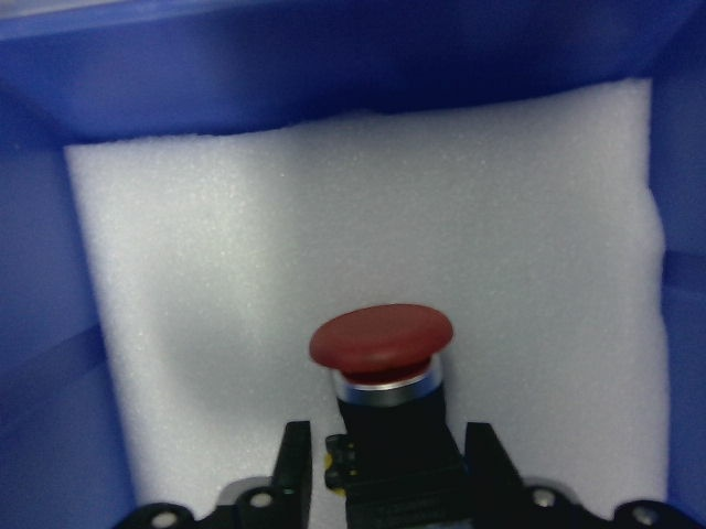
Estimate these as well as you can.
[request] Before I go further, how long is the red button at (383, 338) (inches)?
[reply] 1.8 in
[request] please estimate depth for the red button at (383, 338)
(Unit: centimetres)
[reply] 15.2 cm
